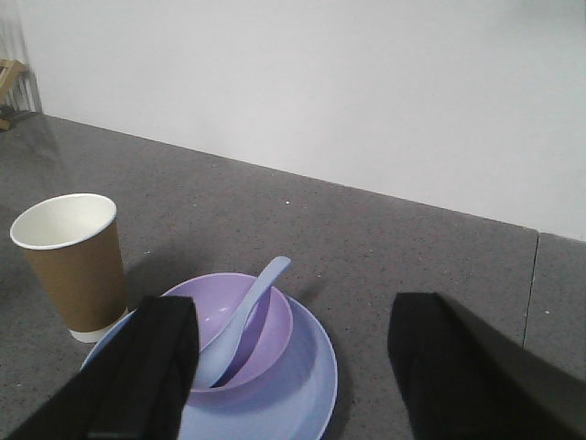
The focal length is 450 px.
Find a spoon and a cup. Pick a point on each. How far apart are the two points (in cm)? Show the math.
Spoon: pixel (242, 316), depth ≈ 42.8 cm
Cup: pixel (72, 262), depth ≈ 39.9 cm
Difference in the image plane ≈ 15.5 cm
Depth difference = 42.8 - 39.9 = 2.9 cm
Distance = √(difference in the image plane² + depth difference²) = √(15.5² + 2.9²) = 15.8 cm
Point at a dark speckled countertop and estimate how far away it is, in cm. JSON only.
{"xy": [411, 247], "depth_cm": 58.5}
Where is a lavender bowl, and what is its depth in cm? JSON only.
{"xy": [271, 316], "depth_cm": 44.5}
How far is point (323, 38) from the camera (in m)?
0.627
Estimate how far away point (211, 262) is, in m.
0.568
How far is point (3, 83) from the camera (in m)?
0.924
